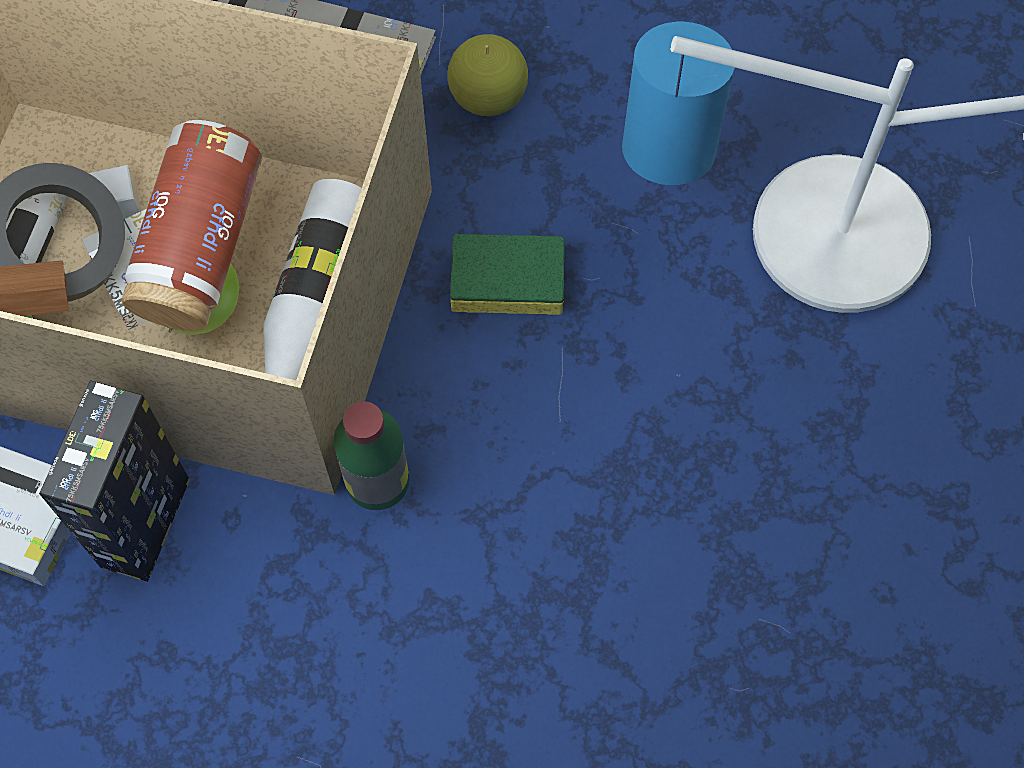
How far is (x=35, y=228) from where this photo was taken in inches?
52.58

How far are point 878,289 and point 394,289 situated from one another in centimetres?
41.8

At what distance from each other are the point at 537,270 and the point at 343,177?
20.7 centimetres

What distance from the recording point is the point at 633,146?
127.7cm

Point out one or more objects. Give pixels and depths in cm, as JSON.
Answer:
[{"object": "jar", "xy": [191, 225], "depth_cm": 118.3}, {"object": "box", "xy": [116, 481], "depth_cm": 111.9}]

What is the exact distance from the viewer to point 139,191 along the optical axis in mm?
1395

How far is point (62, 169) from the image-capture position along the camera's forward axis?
127.9cm

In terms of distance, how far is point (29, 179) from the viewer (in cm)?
126.9

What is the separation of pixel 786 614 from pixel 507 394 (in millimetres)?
294

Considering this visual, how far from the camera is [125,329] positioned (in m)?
1.339

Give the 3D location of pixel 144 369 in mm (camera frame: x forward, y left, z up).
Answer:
(1124, 267, 11)

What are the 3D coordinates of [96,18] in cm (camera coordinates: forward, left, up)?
(127.0, 34.1, 30.0)

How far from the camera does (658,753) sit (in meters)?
1.193

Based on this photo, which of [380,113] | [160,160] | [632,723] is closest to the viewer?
[632,723]

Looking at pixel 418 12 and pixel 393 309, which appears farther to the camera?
pixel 418 12

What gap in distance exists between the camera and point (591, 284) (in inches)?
53.48

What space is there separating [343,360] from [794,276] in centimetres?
41.1

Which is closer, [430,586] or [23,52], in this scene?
[430,586]
